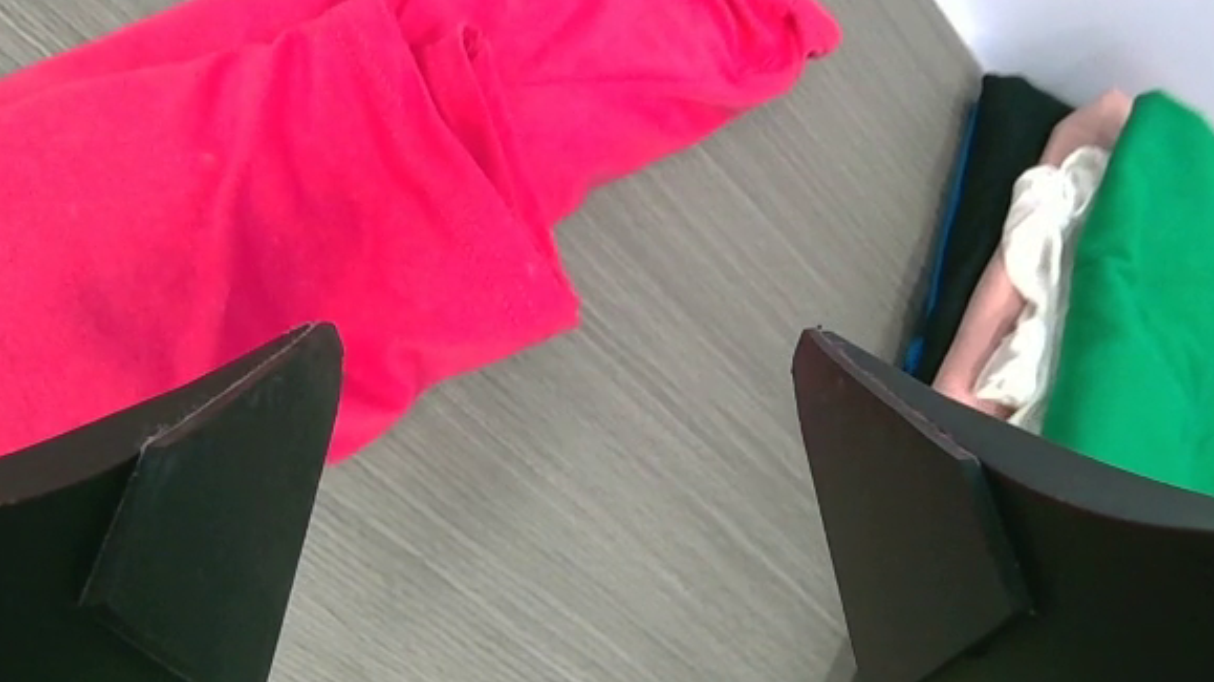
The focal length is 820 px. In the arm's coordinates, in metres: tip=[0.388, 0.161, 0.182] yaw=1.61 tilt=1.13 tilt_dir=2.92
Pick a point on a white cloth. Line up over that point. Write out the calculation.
White cloth: pixel (1051, 196)
Spot straight below the gripper: (362, 375)
Error right in the picture: about 0.333 m
Error up in the picture: about 0.097 m
Picture right, in the arm's axes = (cos(yaw), sin(yaw)) = (cos(1.61), sin(1.61)) = (-0.039, 0.999)
Picture up, in the arm's axes = (-sin(yaw), cos(yaw)) = (-0.999, -0.039)
Move = error right * picture right + error up * picture up = 0.333 * (-0.039, 0.999) + 0.097 * (-0.999, -0.039) = (-0.110, 0.329) m
Target = tip + move = (0.388, 0.161) + (-0.110, 0.329) = (0.278, 0.490) m
Distance to move = sqrt((-0.110)^2 + 0.329^2) = 0.347 m
Lined up already (within 0.02 m)? 0.347 >= 0.02, so no
